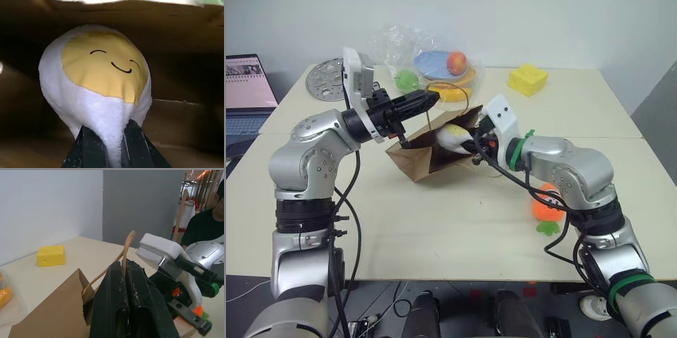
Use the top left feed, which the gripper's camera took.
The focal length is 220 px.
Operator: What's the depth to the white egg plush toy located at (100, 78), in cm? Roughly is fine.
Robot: approx. 8 cm
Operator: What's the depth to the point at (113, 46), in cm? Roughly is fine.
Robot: approx. 10 cm
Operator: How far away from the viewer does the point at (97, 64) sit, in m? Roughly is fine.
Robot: approx. 0.09 m
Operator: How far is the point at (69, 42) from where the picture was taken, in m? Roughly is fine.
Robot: approx. 0.10 m
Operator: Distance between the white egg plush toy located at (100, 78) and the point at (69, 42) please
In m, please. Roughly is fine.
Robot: approx. 0.03 m
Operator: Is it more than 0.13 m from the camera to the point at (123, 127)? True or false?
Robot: false
